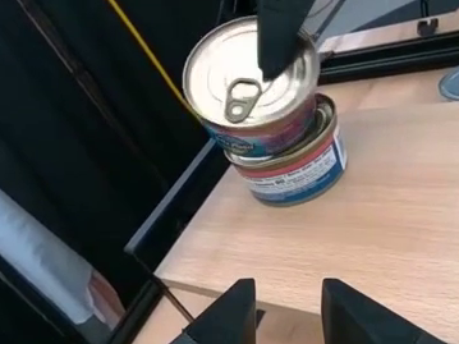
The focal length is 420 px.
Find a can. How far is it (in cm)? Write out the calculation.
Location: (256, 111)
Edge pixels: (183, 79), (313, 93)
Apparent size = sqrt((313 - 183)**2 + (93 - 79)**2) = 131 px
True size ~ 8.7 cm
Distance from the camera = focal length * true size / apparent size = 420 * 8.7 / 131 = 27.9 cm
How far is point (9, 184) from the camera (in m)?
1.202
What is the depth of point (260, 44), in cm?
25.3
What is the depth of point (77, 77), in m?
1.624
